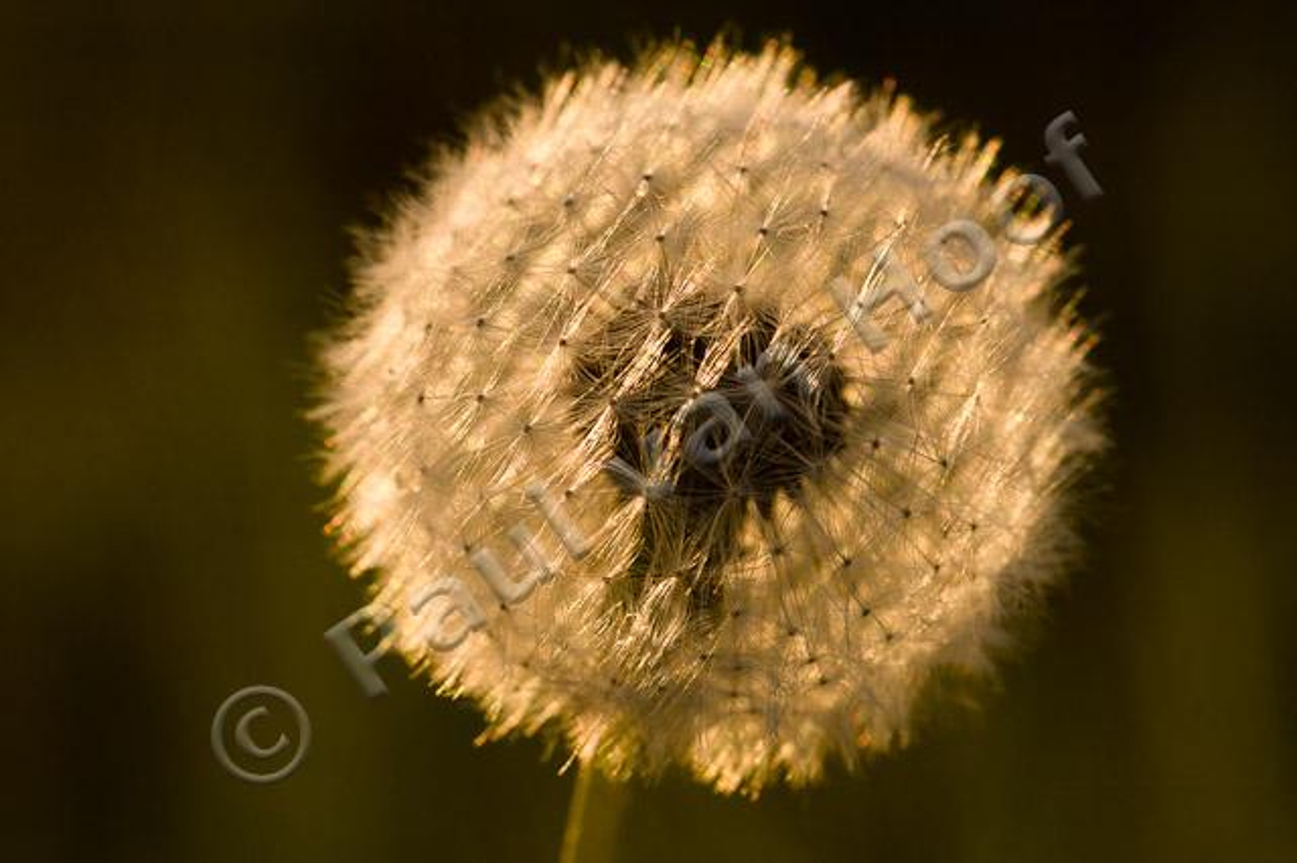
Can you tell how far the fluffy white sphere is from the camera?
Answer:
Around 12.9 cm.
What depth does the camera see the point at (519,396) at?
Answer:
Around 13.3 cm.
Work out how far the point at (379,260) is from the camera's viewpoint.
Answer:
Around 14.8 cm.
Say the depth of the point at (716,268).
Answer:
Around 13.2 cm.
Now find how far the point at (379,260) is from the fluffy white sphere seen at (706,416).
Answer:
Around 3.0 cm.
Estimate the camera's range to the point at (967,335).
Answer:
Around 13.5 cm.
